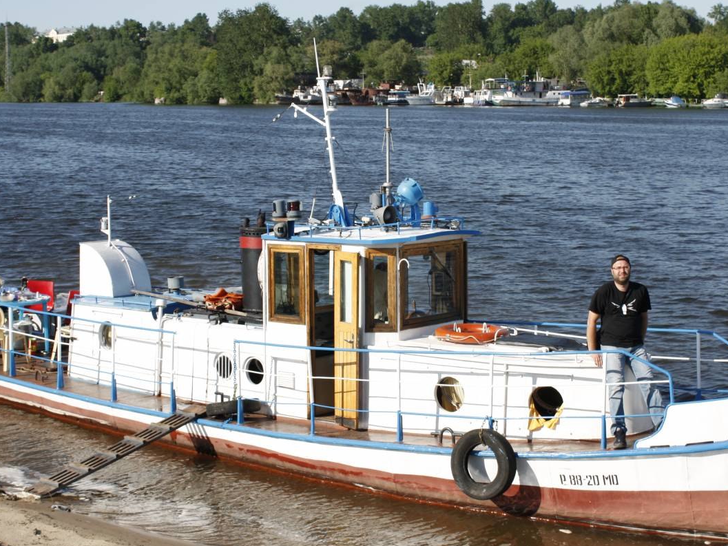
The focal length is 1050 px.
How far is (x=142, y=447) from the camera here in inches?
611

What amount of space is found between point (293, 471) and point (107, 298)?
4.98 m

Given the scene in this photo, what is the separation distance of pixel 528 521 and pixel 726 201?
3501cm

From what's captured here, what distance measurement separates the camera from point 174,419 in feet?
49.6

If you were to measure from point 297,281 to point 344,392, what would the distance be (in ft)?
5.44

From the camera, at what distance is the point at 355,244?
13.7m

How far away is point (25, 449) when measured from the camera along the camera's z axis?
1659 cm

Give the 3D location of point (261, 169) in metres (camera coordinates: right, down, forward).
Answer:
(-5.73, -5.78, 58.57)

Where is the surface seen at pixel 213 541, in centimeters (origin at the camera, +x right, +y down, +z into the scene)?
(-184, 329, 1290)

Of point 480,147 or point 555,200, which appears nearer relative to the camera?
point 555,200

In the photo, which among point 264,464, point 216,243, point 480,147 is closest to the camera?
point 264,464

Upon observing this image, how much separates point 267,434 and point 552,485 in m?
4.00

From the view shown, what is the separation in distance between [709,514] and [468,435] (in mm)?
2960

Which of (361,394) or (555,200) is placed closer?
(361,394)

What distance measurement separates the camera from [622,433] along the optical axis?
12.3m

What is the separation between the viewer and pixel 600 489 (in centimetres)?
1255

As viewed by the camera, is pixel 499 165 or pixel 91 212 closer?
pixel 91 212

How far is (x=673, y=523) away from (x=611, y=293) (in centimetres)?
284

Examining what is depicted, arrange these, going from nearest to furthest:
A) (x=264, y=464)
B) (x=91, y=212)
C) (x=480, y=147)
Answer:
(x=264, y=464), (x=91, y=212), (x=480, y=147)

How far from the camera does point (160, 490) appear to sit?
583 inches

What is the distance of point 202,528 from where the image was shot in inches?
525

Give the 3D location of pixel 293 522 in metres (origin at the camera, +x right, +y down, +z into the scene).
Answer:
(-0.92, 3.22, 13.57)

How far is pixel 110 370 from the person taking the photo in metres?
17.2
